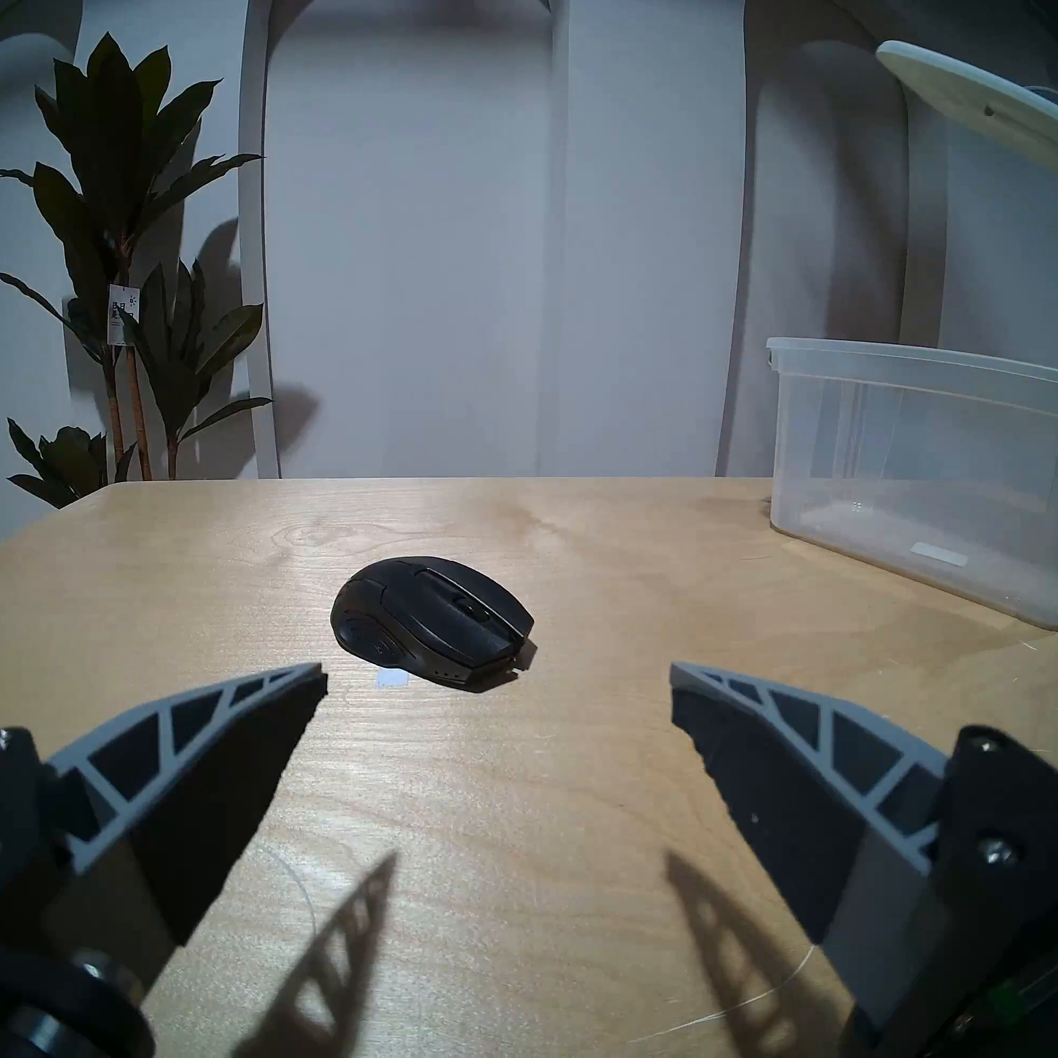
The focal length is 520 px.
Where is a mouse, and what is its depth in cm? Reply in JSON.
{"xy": [432, 621], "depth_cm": 23.5}
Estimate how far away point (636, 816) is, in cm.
16.8
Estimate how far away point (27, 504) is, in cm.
136.9
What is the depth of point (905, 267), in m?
1.56
